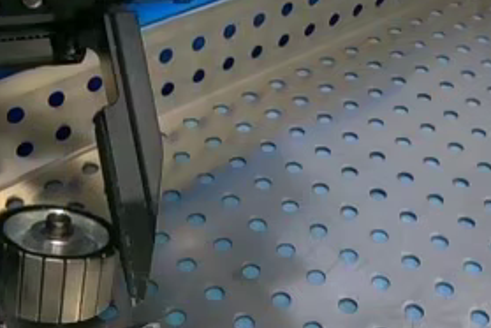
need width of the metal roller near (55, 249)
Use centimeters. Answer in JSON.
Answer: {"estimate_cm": 3.1}
